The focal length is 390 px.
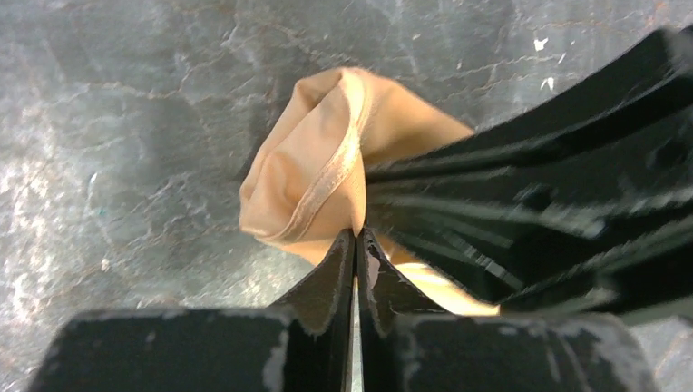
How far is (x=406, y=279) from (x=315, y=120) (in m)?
0.067

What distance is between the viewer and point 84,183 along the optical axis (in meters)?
0.132

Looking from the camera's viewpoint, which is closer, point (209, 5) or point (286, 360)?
point (286, 360)

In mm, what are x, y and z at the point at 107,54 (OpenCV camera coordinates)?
(-77, -46, 128)

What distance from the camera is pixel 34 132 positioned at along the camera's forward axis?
0.124 m

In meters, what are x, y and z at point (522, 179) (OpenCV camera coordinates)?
(0.053, -0.005, 0.115)

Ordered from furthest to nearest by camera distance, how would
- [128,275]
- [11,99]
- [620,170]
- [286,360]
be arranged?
[128,275] → [11,99] → [620,170] → [286,360]

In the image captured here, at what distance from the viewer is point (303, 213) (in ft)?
0.443

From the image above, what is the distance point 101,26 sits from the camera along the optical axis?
0.126 meters

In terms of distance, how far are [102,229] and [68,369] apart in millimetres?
122

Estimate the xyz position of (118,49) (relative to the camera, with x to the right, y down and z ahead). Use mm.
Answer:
(-74, -48, 129)

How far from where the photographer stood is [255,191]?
14.4cm

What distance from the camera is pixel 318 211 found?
0.135m

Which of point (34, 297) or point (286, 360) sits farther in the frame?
point (34, 297)

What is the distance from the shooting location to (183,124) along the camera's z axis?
14.3cm

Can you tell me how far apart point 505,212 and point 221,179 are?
4.05 inches

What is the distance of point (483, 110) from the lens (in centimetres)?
20.9

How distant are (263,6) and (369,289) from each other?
0.377 ft

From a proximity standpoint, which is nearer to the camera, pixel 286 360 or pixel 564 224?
pixel 286 360

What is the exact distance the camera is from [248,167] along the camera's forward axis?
0.156 meters

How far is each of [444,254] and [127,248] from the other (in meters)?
0.115

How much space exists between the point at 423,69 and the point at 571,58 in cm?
11.8

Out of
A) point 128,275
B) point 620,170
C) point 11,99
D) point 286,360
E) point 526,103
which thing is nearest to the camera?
point 286,360
